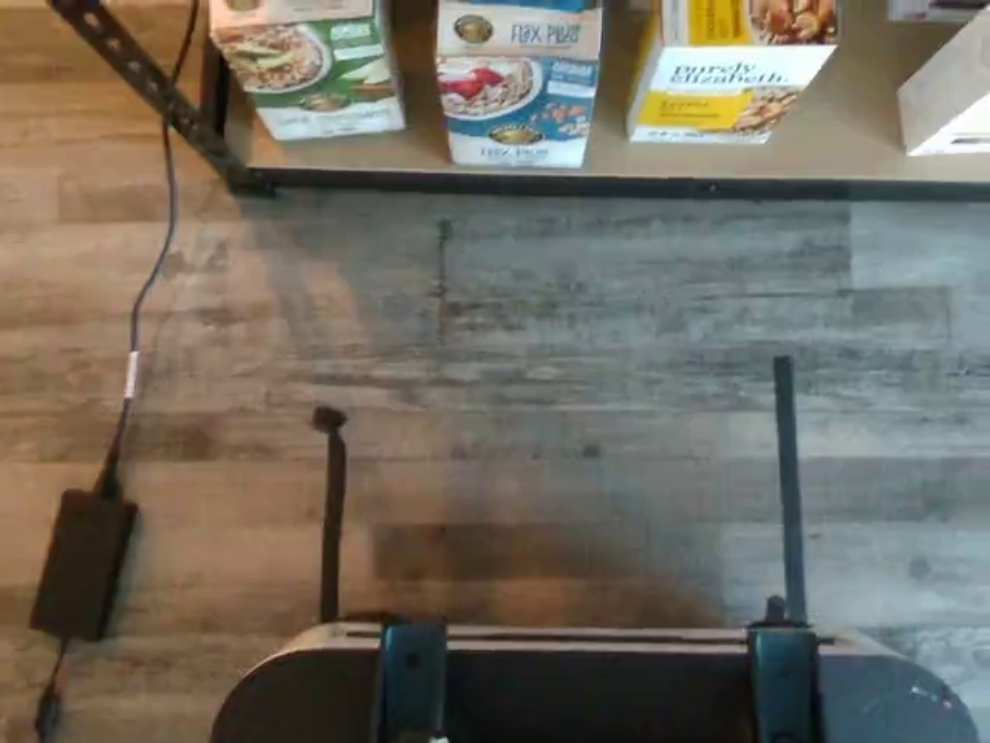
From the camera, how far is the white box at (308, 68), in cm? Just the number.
75.5
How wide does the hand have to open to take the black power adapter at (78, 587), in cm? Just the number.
7.2
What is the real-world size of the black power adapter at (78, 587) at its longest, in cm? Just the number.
14.2
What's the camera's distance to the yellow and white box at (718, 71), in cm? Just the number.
73.6
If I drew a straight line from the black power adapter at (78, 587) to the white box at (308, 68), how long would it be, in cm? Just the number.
55.3
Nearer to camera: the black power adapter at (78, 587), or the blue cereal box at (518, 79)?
blue cereal box
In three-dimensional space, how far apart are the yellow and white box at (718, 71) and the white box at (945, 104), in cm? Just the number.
23.3
